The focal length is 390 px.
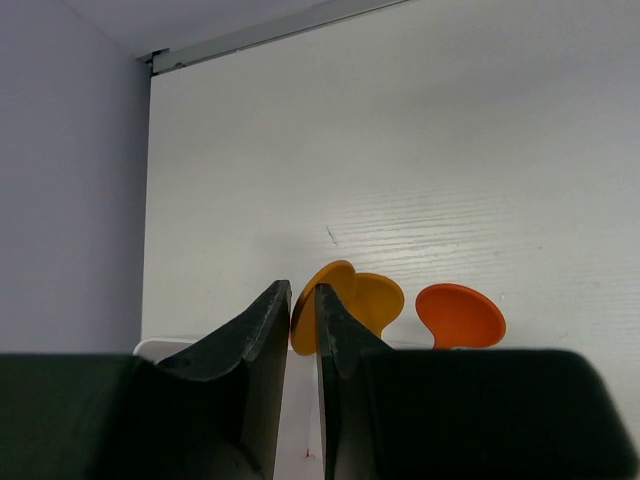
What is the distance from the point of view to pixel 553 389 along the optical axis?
0.105 feet

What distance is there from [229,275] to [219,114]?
15.7 centimetres

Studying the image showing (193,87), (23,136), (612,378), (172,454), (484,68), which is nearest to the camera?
(172,454)

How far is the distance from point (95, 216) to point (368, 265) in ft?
0.89

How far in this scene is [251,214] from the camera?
0.34 meters

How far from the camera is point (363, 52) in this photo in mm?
330

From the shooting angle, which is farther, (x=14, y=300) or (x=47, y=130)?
(x=47, y=130)

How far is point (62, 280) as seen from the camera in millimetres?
342

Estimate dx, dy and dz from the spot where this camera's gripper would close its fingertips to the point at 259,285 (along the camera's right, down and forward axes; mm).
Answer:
(-42, 17, 183)

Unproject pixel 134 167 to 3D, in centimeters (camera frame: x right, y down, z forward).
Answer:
(-20.0, -8.6, 42.8)

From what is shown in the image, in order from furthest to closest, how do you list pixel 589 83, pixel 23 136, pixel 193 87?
pixel 193 87 → pixel 23 136 → pixel 589 83

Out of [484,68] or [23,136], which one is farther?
[23,136]

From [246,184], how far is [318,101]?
0.316 ft

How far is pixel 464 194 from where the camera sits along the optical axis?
0.28m

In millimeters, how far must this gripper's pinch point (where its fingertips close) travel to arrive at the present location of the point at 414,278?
158

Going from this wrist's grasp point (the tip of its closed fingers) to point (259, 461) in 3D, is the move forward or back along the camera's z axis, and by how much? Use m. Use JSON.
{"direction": "back", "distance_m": 0.067}

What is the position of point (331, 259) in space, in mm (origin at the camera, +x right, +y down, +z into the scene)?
(12, 11, 312)

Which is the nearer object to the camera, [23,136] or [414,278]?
[414,278]

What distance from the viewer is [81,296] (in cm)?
35.7

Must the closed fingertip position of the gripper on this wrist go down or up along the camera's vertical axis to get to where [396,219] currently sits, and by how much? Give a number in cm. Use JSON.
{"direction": "up", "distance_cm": 3.7}

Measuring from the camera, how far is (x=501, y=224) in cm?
27.1

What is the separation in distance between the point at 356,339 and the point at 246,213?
272 millimetres

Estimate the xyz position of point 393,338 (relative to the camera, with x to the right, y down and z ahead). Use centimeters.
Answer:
(5.6, 6.7, 28.5)

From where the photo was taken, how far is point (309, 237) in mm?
322

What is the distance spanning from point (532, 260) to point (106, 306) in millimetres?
374

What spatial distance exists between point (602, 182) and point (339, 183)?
181mm

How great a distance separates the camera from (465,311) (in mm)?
180
